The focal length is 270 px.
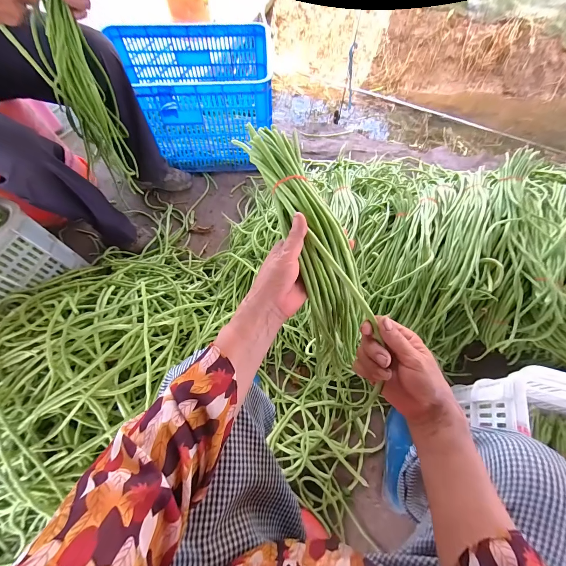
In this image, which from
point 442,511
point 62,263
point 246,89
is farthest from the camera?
point 246,89

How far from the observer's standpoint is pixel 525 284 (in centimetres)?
59.3

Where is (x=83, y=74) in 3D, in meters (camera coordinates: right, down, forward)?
(-0.443, -0.463, 0.608)

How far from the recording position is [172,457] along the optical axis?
24.7 centimetres

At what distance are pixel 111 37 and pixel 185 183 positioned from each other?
1.918ft

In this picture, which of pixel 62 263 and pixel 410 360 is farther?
pixel 62 263

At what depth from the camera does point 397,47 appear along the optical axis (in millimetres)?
2086

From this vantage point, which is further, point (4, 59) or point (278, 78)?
point (278, 78)

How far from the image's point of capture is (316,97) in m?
2.198

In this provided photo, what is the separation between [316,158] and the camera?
1145mm

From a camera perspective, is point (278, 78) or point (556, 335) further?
point (278, 78)

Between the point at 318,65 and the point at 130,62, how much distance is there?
5.778 feet

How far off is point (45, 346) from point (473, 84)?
9.682ft

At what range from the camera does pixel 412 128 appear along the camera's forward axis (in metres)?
1.947

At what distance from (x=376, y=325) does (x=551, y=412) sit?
576mm

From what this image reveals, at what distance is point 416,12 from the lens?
6.466 feet

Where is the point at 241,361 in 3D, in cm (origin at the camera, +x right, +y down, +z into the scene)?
(-4.5, 8.5, 29.3)

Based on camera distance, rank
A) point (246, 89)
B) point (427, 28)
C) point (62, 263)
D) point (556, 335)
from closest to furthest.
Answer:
point (556, 335), point (62, 263), point (246, 89), point (427, 28)

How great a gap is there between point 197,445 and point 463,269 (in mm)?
627

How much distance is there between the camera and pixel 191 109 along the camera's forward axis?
889 mm

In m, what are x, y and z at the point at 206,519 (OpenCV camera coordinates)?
(-0.077, 0.237, 0.275)

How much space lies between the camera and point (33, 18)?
21.47 inches

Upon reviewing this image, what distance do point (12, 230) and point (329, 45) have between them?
2568 mm
